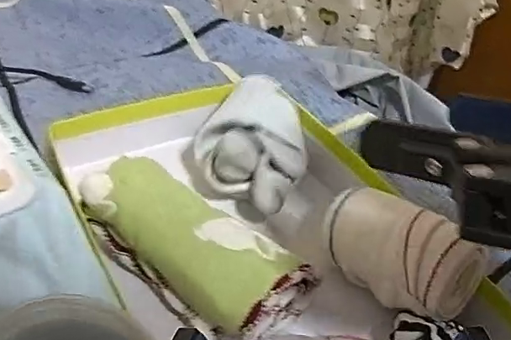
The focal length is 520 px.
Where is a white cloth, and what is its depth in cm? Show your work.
Position in the image: (246, 152)
Edge pixels: (210, 116), (300, 179)
Span in pixels = sqrt((300 - 210)^2 + (179 - 116)^2) = 110 px
Actual span ≈ 6.1 cm
Depth = focal length * actual span / span in pixels = 520 * 6.1 / 110 = 28.8 cm
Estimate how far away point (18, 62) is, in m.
0.353
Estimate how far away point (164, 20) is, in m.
0.422
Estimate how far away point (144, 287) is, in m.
0.231
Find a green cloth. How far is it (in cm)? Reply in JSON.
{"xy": [218, 265], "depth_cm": 20.9}
